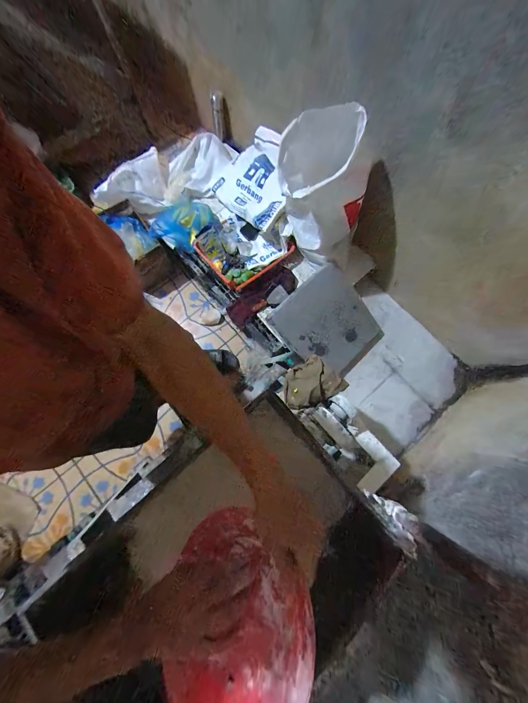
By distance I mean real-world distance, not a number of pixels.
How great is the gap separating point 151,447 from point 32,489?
572 mm

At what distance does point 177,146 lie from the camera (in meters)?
1.682

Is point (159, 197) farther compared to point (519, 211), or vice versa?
point (159, 197)

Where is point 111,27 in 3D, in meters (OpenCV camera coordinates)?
(-0.773, -1.639, 1.243)

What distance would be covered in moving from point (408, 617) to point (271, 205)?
1.514m

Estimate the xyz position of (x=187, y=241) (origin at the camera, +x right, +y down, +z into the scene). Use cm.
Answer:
(-39.7, -57.2, 127.9)

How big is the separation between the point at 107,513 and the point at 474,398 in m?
1.623

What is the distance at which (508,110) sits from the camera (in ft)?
2.049

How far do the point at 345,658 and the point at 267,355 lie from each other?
40.89 inches

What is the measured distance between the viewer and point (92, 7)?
1.172 meters

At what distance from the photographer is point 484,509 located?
71.6 centimetres

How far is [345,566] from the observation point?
1.492 feet

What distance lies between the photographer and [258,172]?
120.2cm

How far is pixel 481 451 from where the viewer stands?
36.08 inches

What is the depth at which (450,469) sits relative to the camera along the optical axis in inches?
37.71

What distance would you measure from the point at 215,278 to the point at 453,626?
1403 mm

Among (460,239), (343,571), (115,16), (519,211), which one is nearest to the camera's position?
(343,571)

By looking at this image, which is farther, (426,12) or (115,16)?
(115,16)

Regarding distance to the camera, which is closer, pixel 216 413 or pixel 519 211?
pixel 519 211

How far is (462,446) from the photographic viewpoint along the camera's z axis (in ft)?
3.344

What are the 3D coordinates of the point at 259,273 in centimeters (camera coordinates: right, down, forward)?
(-2.2, -39.9, 125.6)

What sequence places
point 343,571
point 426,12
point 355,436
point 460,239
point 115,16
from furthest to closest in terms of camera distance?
1. point 115,16
2. point 460,239
3. point 355,436
4. point 343,571
5. point 426,12

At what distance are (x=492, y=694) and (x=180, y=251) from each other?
1645 millimetres
